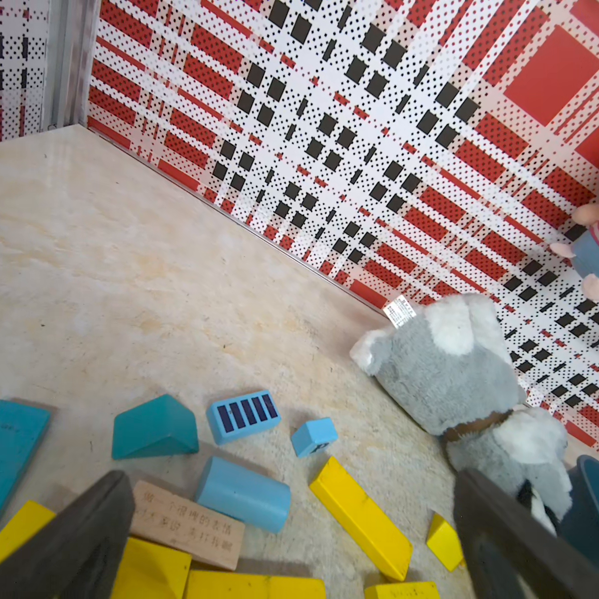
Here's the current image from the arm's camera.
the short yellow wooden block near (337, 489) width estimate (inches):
1.2
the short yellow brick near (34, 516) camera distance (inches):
6.4
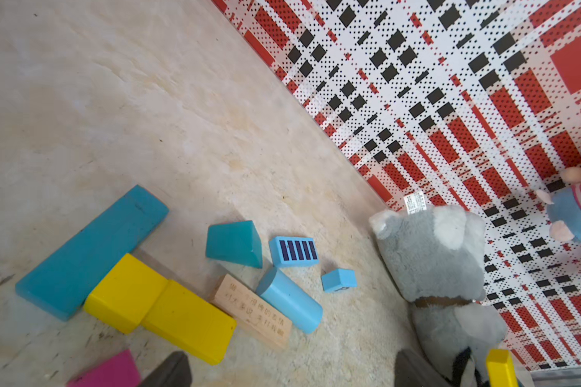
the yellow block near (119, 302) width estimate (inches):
1.2
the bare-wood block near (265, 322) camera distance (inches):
8.5
